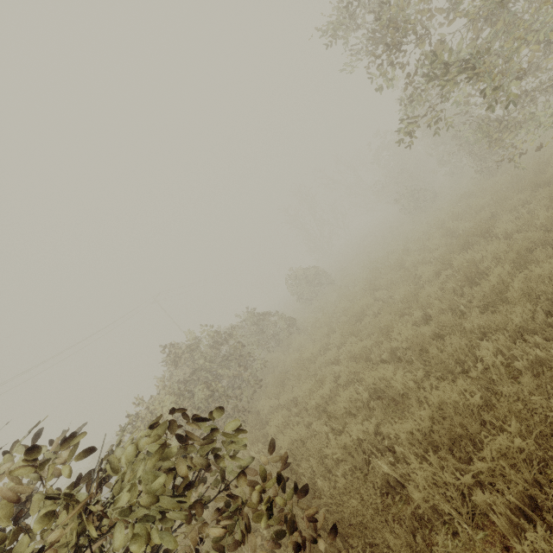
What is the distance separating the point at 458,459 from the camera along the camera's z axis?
296 cm

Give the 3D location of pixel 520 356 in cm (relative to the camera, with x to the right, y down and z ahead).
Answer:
(320, 105, 362)

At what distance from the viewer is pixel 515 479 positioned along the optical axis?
2.33m

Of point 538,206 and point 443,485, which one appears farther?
point 538,206

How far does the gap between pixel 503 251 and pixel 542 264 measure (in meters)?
0.86

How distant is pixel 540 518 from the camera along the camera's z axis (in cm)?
235

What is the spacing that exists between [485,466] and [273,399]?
594 centimetres

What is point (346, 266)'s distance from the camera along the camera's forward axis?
20203 mm

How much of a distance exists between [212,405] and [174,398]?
132 cm

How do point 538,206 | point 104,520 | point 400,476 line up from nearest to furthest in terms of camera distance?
point 104,520 < point 400,476 < point 538,206

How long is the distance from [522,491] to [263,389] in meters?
8.53

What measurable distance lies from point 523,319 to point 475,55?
3.83 meters

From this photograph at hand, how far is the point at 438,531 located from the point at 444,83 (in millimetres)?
6389

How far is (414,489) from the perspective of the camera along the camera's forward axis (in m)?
3.06

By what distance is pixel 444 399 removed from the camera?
335 cm

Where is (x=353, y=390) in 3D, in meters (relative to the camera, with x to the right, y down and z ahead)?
(1.45, 2.15, 5.20)

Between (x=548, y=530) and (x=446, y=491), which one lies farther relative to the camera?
(x=446, y=491)

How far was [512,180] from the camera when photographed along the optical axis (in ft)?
30.4

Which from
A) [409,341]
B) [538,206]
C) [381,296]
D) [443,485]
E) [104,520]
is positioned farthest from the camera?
[381,296]

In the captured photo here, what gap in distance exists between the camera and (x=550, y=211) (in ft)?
18.7

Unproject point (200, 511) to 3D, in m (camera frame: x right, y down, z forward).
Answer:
(-0.68, 2.11, 2.49)

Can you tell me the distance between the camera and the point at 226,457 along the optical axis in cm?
263

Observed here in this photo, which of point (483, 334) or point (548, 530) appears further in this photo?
point (483, 334)
